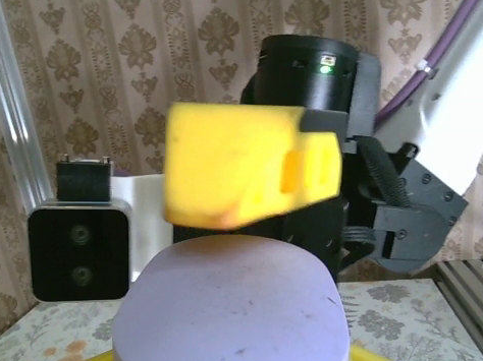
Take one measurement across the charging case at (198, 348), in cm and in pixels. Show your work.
Physical span ≈ 3.8 cm
Opposite edges: (113, 348), (349, 348)
Apparent span = 349 - 113 = 236 px
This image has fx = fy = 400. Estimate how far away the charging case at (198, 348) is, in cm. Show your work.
Depth = focal length * physical span / apparent span = 400 * 3.8 / 236 = 6.4 cm
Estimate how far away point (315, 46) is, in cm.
20.3
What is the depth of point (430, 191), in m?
0.237
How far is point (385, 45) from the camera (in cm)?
60.4
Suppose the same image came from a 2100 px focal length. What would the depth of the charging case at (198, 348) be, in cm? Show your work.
Depth = focal length * physical span / apparent span = 2100 * 3.8 / 236 = 33.8 cm
